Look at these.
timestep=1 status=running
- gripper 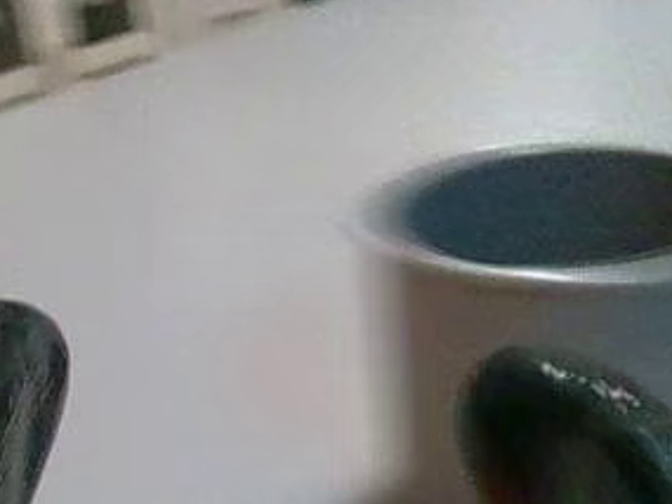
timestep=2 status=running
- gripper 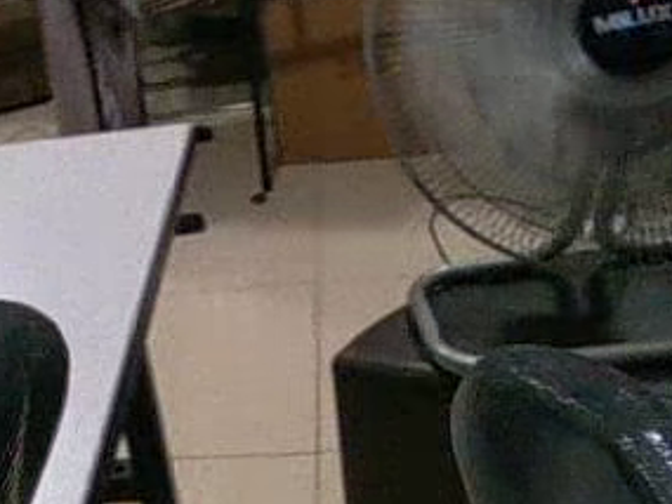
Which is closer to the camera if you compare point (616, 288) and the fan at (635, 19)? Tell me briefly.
The fan at (635, 19) is closer.
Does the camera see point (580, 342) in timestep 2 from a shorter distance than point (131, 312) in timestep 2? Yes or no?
no
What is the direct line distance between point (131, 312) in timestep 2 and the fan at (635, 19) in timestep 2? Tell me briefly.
Looks like 61.4 cm.
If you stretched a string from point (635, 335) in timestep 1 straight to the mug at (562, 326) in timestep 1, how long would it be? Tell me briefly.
Just about 1.4 cm.
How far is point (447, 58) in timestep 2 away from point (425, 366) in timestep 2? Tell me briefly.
That's roughly 28.9 cm.
